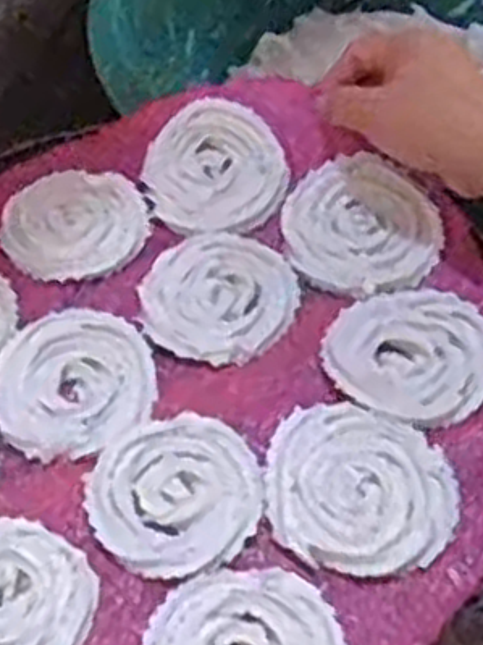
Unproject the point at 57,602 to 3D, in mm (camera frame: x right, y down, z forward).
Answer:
(-75, 112, 456)

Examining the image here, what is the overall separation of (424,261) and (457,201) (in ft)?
0.117

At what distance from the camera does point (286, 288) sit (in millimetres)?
558

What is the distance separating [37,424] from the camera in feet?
1.686

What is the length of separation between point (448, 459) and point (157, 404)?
0.131 meters

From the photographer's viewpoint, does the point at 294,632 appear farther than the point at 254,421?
No

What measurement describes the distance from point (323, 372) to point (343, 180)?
11.3cm

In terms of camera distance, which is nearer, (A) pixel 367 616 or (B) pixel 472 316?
(A) pixel 367 616

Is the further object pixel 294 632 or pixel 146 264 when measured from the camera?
pixel 146 264

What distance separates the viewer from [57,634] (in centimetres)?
44.8

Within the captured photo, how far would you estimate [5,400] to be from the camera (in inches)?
20.55

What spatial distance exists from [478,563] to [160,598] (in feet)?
0.421

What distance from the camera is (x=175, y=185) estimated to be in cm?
60.2

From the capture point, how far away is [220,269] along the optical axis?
56.5 cm

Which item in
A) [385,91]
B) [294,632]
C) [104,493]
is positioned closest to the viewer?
[294,632]

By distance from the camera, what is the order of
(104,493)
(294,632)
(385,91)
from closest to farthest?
(294,632)
(104,493)
(385,91)

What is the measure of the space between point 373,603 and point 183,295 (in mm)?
180

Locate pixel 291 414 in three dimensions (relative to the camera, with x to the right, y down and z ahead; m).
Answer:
(0.022, 0.041, 0.508)

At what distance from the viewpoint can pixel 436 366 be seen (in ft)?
1.703

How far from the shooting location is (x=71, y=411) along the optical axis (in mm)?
518

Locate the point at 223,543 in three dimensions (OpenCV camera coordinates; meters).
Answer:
(-0.008, 0.091, 0.470)

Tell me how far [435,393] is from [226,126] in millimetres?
195

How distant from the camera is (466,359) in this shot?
520 millimetres
